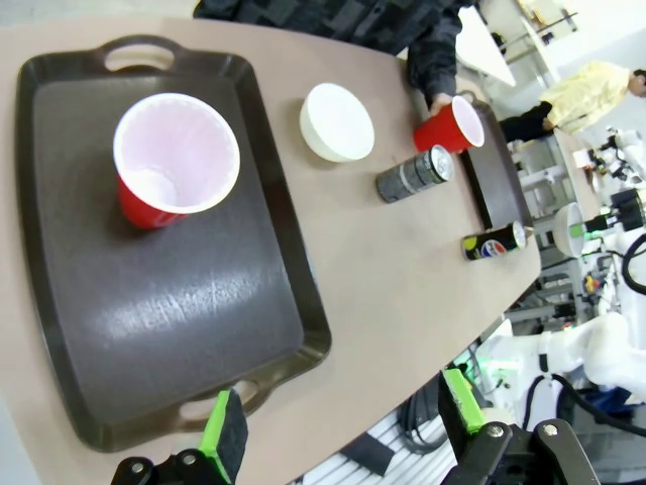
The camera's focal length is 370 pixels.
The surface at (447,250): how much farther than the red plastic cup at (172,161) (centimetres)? 34.9
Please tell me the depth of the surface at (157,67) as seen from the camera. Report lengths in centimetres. 37.1
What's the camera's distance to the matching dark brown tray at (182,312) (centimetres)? 35.1
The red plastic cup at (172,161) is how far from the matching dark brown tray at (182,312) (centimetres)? 15.0
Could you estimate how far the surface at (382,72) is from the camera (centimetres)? 66.4
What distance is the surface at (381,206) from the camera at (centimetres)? 57.1
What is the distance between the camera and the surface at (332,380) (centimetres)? 45.8
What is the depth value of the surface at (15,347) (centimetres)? 23.3
